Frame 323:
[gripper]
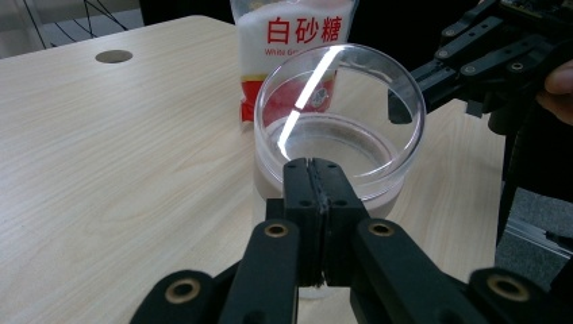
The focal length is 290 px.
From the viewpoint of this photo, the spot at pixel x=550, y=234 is 101 centimetres away.
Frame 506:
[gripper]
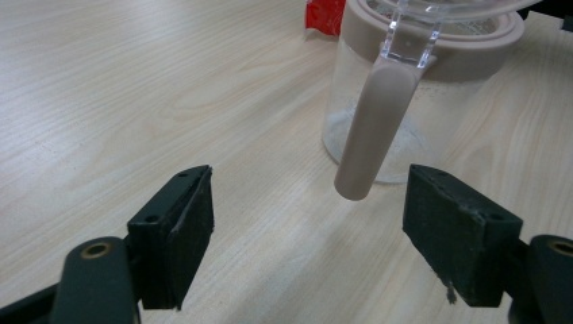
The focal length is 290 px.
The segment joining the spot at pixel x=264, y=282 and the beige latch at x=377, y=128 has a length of 9 centimetres.
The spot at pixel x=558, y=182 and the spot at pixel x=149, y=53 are 34 centimetres apart.
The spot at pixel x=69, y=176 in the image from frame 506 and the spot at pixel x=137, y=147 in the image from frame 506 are 4 centimetres apart.
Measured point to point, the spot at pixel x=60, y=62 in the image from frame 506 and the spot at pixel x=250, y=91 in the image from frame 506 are 17 centimetres apart.
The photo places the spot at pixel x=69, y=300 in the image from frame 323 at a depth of 18 centimetres.
